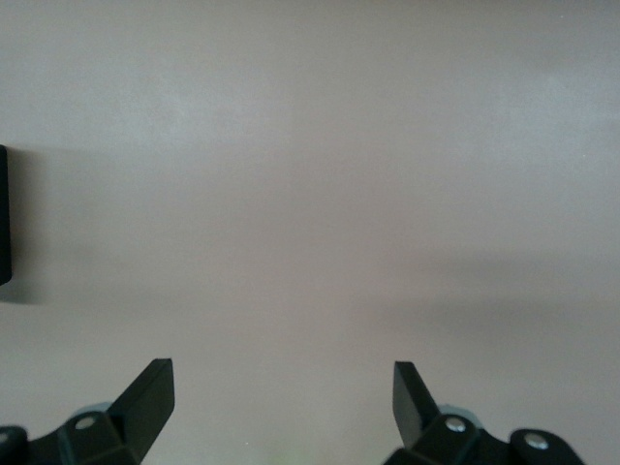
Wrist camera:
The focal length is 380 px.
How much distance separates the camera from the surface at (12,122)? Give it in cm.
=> The depth is 56.9 centimetres.
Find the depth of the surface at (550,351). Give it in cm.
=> 59.6 centimetres or so.
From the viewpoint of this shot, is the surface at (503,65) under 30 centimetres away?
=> No
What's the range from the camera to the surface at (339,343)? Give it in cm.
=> Looks like 61.1 centimetres.
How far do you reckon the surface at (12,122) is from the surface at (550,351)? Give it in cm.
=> Roughly 91.6 centimetres.
